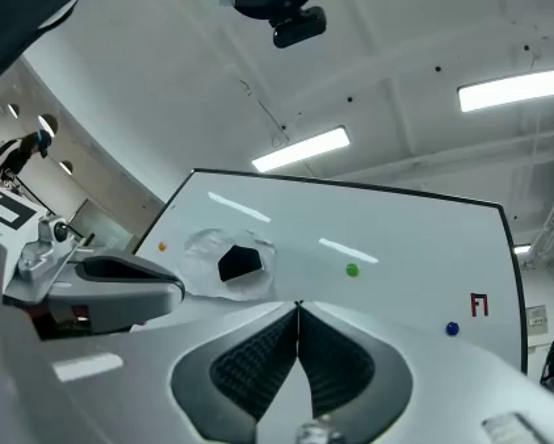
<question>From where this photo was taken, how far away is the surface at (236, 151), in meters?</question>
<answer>2.603</answer>
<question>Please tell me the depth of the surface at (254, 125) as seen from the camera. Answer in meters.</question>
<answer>2.155</answer>
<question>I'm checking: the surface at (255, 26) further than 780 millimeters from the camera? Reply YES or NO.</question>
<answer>YES.</answer>
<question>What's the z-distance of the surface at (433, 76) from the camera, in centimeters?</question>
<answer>140.1</answer>
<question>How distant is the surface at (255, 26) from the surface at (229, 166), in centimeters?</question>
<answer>189.6</answer>
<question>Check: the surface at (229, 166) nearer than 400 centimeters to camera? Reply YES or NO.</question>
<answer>YES.</answer>
